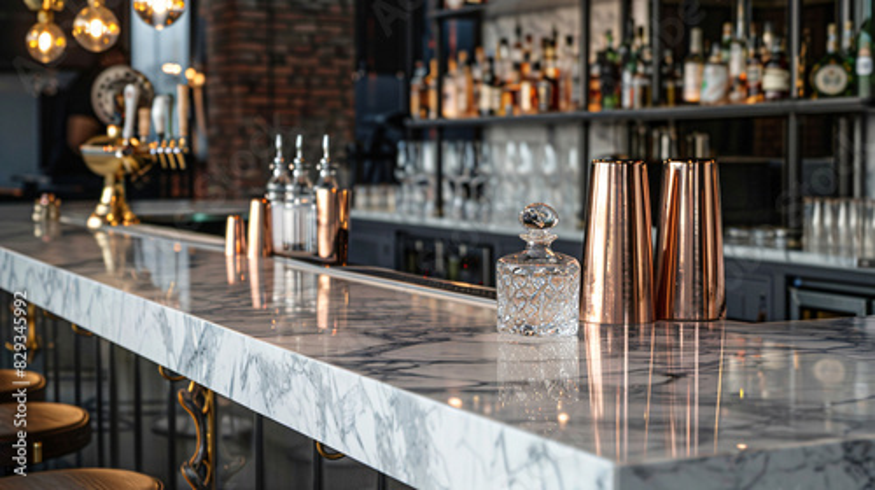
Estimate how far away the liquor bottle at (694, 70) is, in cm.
354.7
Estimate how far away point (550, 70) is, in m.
4.215
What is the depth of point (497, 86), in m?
4.445
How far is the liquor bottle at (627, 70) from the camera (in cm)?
385.7
